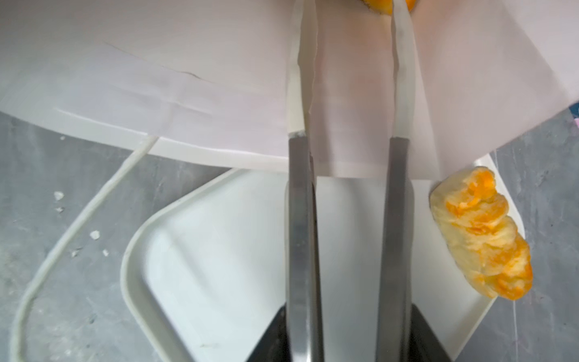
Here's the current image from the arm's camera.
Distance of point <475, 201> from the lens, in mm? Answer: Around 206 millimeters.
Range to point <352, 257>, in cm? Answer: Somewhere near 21.6 centimeters.
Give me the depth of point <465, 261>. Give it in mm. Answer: It's roughly 223 millimeters from the lens.
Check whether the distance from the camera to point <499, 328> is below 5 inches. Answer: no
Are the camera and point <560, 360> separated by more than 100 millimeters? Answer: yes
